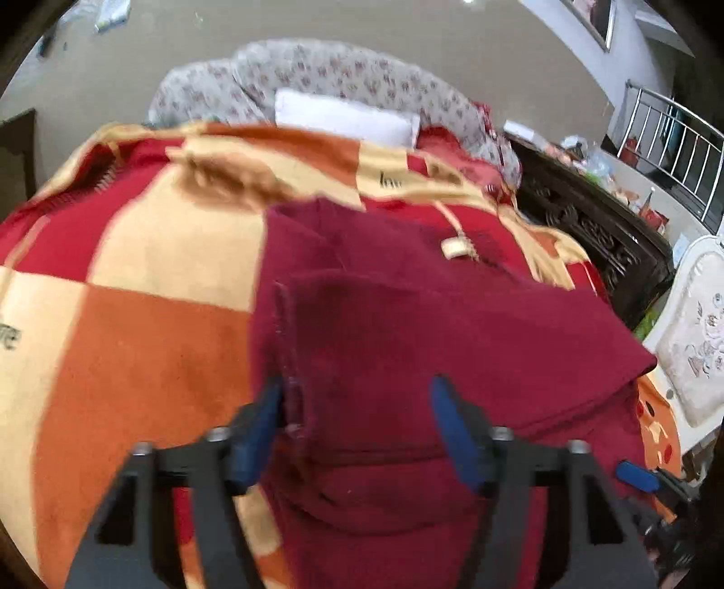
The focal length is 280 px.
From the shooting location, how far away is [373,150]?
0.403 metres

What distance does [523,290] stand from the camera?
0.731 feet

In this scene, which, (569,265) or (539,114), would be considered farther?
(539,114)

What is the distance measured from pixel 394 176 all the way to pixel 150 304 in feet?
1.259

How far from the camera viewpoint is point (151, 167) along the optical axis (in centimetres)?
21.2

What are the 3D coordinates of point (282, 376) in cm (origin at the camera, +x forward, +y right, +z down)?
(11.2, -3.3, 3.0)

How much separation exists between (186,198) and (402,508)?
265 millimetres

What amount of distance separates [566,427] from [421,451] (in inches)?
4.86

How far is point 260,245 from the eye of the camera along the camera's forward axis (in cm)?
17.0

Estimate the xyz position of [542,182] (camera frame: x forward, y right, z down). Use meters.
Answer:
(0.971, 0.824, -0.554)

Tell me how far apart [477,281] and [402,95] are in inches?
30.10

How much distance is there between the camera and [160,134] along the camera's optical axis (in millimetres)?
252

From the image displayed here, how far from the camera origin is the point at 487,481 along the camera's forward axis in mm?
60

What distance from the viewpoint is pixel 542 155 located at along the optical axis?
0.930m

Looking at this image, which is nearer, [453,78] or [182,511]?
[182,511]

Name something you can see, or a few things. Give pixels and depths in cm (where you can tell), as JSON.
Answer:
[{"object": "white chair", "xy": [697, 335]}, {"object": "dark red fleece garment", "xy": [430, 345], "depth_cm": 15.4}, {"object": "white pillow", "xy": [344, 118], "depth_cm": 60.3}, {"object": "dark carved wooden headboard", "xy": [602, 236]}]

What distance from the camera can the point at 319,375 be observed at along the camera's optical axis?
120 mm

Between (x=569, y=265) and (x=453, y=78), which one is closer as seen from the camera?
(x=569, y=265)
